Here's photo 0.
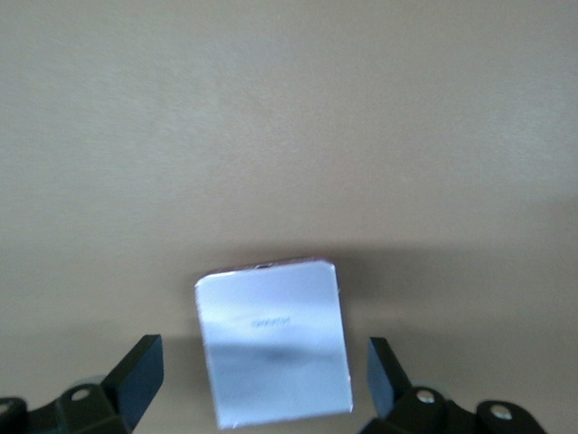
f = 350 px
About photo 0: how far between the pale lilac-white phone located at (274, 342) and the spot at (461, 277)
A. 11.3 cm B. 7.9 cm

A

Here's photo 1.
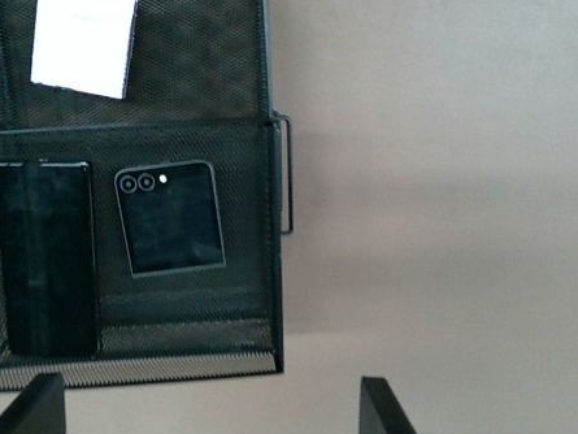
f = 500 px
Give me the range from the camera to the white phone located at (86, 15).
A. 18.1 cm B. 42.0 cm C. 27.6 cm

B

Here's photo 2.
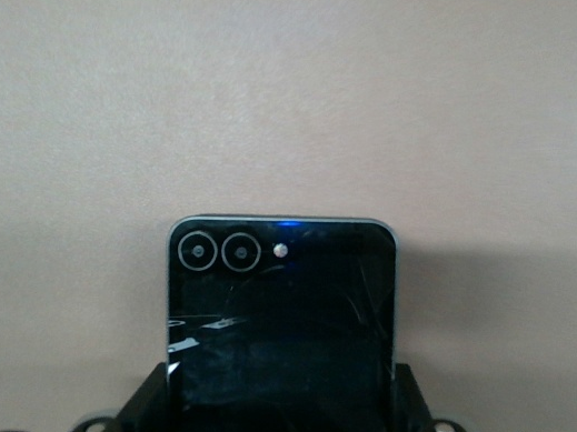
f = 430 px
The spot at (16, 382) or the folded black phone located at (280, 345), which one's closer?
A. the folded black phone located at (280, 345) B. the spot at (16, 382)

A

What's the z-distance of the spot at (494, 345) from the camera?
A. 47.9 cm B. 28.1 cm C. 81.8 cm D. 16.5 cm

D

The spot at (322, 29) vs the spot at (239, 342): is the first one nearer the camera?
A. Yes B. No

B

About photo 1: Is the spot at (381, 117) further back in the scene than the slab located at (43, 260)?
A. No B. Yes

B

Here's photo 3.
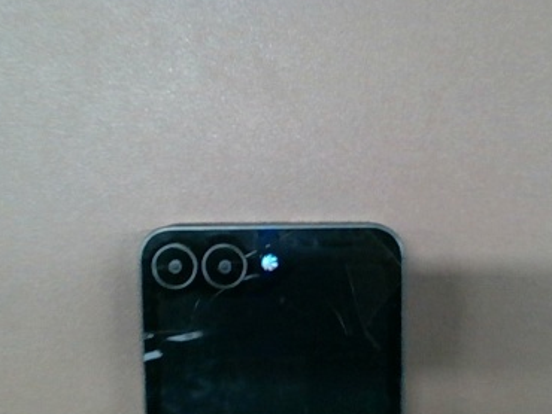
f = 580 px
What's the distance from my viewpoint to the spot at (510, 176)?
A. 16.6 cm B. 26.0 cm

A

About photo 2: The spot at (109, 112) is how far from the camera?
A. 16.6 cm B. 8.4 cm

A

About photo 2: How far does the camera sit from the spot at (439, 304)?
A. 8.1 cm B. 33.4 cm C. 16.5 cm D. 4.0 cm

C

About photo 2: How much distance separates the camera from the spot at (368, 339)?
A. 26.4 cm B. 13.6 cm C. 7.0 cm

B

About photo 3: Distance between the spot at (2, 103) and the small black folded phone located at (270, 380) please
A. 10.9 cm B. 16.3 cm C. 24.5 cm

A

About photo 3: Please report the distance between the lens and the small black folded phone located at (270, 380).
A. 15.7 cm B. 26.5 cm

A

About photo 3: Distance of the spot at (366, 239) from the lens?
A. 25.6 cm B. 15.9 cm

B

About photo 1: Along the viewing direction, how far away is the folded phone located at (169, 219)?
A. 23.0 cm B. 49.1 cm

B

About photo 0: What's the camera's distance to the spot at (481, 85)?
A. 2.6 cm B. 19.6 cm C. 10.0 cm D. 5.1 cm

B

